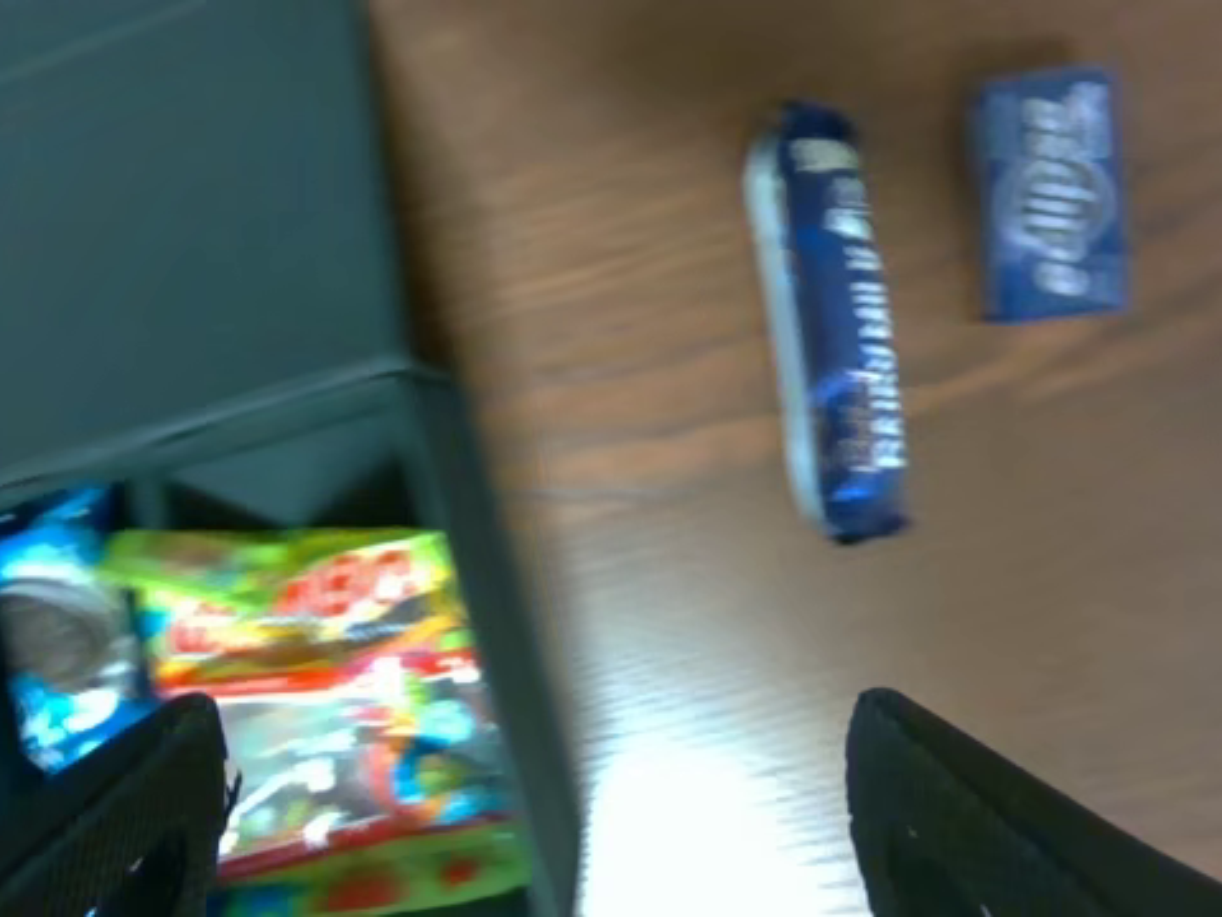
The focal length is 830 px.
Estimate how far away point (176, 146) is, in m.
0.285
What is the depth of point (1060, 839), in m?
0.062
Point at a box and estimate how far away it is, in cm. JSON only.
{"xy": [133, 332], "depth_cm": 25.7}
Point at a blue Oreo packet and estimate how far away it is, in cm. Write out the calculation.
Location: (1045, 113)
Edges: (1040, 72), (1059, 316)
Size in the image = sqrt((1059 - 1040)**2 + (316 - 72)**2) = 245 px
Real size ~ 7.7 cm
Depth = focal length * real size / size in the image = 830 * 7.7 / 245 = 26.1 cm
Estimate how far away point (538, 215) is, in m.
0.303
